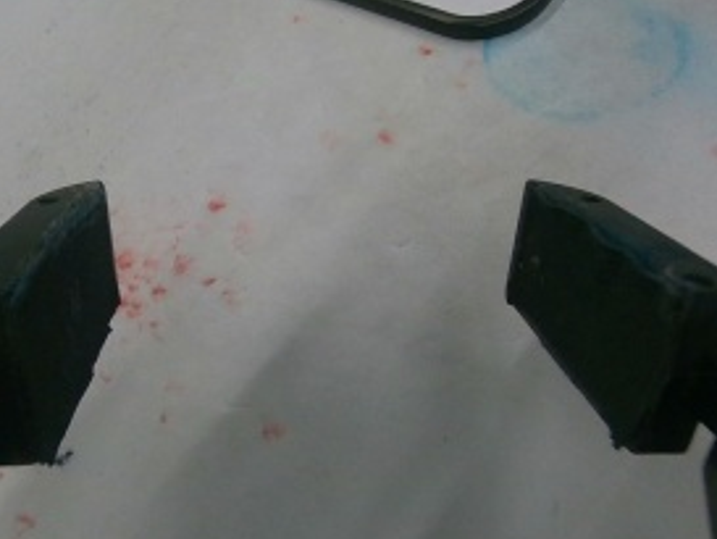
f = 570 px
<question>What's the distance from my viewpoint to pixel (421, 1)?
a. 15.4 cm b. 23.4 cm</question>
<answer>a.</answer>
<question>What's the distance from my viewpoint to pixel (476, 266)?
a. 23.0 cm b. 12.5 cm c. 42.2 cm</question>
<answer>b.</answer>
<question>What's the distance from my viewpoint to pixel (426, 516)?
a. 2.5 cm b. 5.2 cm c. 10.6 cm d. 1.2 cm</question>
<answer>c.</answer>
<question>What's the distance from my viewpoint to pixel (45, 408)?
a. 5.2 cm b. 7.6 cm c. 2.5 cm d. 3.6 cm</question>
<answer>b.</answer>
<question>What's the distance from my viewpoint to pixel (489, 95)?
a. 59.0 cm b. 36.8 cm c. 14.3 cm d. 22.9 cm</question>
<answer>c.</answer>
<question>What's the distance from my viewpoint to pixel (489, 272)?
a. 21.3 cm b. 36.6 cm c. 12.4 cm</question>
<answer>c.</answer>
